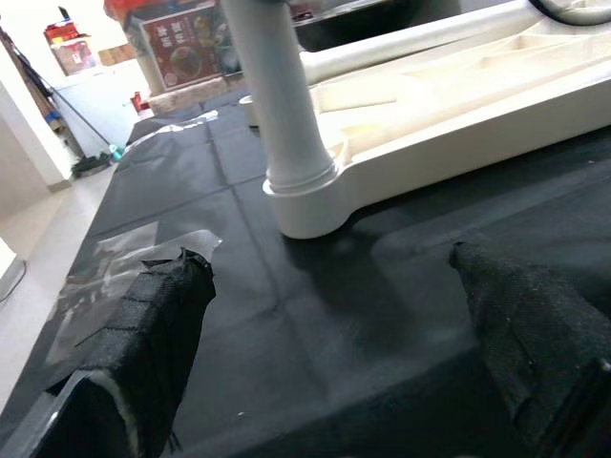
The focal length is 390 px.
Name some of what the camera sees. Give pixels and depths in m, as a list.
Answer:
- printed red box [186,49]: 1.190 m

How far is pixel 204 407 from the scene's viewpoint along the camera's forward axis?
0.18 m

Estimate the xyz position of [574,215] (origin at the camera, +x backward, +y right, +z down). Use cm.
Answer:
(-22.3, 15.4, -0.9)

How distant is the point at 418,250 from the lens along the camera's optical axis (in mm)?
237

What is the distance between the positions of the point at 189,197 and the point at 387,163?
8.92 inches

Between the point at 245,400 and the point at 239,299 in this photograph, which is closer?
the point at 245,400

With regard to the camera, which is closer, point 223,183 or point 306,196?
point 306,196

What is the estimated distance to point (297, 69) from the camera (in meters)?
0.23

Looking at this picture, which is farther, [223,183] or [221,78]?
[221,78]

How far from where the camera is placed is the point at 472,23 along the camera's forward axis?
51.9 centimetres

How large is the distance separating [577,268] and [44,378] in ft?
0.97

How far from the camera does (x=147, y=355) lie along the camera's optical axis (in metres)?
0.07

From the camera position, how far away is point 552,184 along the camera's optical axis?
0.842 feet

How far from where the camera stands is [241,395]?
0.18m

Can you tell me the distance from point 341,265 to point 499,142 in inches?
6.18

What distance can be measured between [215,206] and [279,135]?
6.11 inches

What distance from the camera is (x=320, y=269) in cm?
24.8

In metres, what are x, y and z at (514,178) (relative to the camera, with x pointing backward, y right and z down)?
(-0.275, 0.148, -0.037)
